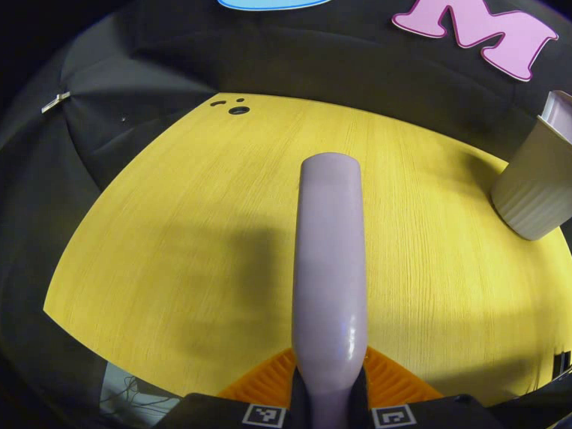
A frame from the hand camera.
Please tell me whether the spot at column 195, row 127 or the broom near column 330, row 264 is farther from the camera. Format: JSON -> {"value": "spot at column 195, row 127"}
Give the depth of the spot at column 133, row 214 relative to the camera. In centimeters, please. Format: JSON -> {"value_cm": 35.0}
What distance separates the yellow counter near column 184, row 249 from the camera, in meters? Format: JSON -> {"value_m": 0.309}
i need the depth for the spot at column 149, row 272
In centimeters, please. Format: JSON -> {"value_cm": 28.4}
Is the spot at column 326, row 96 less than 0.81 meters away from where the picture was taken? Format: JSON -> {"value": true}
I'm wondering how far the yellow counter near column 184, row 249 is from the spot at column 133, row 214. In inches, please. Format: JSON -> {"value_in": 5.5}
